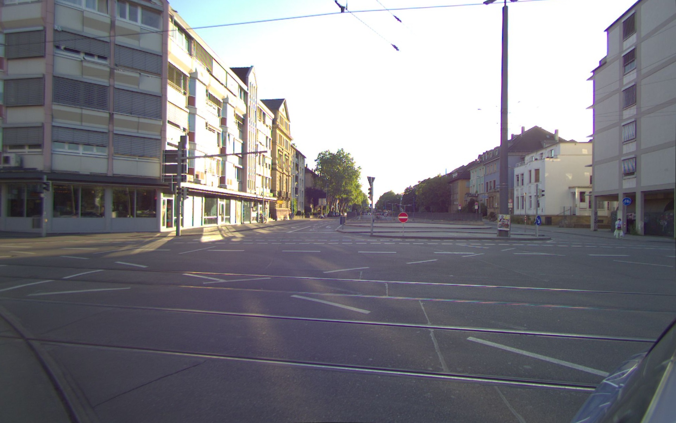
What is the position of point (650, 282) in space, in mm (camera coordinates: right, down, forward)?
(7118, 1612, 7845)

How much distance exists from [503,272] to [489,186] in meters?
75.6

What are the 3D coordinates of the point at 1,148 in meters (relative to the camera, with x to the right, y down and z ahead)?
(-21.60, -3.71, 22.74)

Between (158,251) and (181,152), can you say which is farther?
(181,152)

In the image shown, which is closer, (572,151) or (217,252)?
(217,252)

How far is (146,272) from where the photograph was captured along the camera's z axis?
831cm

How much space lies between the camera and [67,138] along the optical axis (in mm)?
22364

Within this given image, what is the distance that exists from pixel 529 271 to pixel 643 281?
2.26 m

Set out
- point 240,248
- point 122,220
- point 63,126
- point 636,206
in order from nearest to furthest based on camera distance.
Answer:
point 240,248 → point 63,126 → point 122,220 → point 636,206

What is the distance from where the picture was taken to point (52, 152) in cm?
2210

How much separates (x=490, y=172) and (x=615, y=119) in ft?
147

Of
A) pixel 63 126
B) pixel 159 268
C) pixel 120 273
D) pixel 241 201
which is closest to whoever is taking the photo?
pixel 120 273

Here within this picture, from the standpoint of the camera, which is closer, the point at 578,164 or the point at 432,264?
the point at 432,264

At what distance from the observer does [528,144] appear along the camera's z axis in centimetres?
6742

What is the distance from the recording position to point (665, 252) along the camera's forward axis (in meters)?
13.5

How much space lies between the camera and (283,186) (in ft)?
214

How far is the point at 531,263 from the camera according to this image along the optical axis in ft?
33.8

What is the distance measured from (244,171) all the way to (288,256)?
3332 centimetres

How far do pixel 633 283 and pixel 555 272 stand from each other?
1.52 metres

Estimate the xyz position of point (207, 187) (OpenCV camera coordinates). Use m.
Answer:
(-11.37, -1.72, 31.49)

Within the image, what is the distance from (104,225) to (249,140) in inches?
886

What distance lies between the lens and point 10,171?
21.4 metres

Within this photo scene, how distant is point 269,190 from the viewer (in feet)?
180
